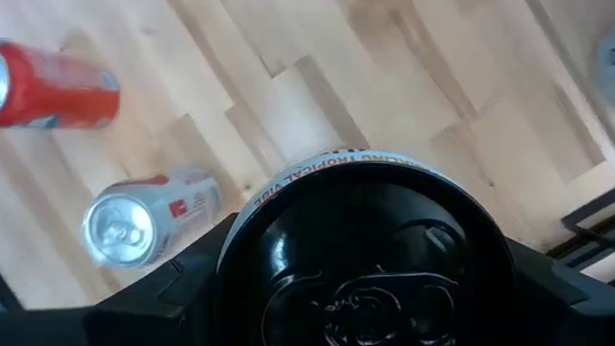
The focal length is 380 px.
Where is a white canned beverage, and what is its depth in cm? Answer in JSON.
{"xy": [150, 211], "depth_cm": 25.9}
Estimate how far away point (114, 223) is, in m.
0.261
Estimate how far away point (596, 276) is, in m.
0.342
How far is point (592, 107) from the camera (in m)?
0.212
